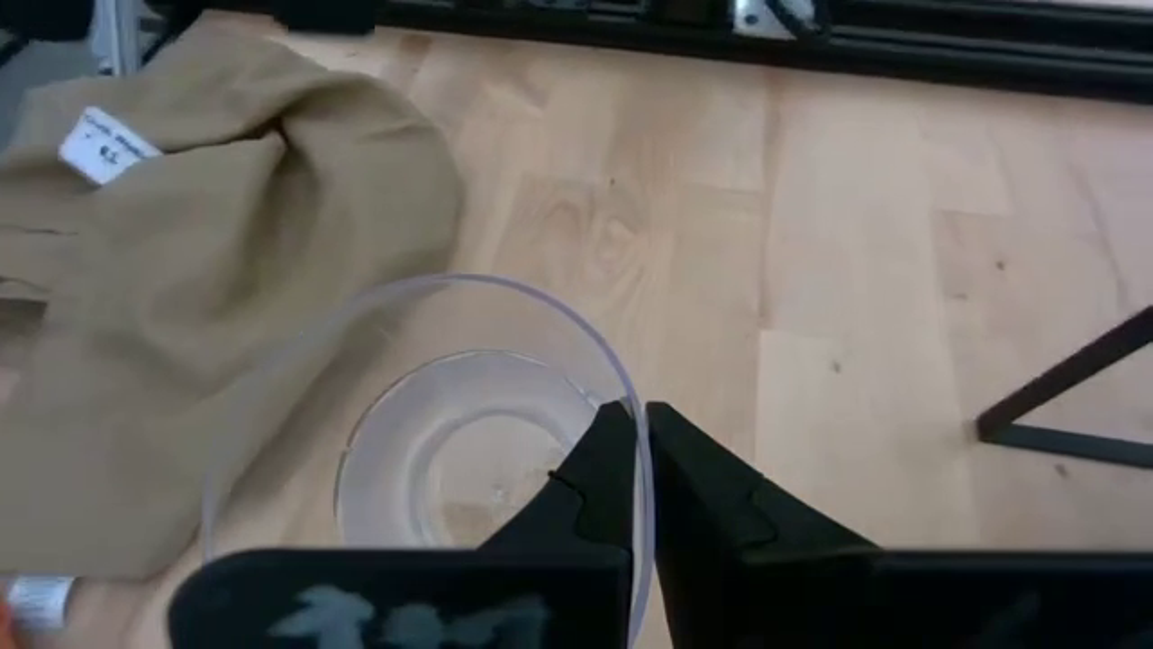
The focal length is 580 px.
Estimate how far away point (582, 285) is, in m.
0.304
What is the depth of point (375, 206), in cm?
29.2
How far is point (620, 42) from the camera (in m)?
0.399
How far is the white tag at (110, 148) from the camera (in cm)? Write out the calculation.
Actual size ≈ 3.5 cm
Endpoints: (90, 177), (127, 126)
Size in the image = √((127 - 90)² + (177 - 126)²) = 63 px
Depth = focal length × actual size / size in the image = 580 × 3.5 / 63 = 32.2 cm
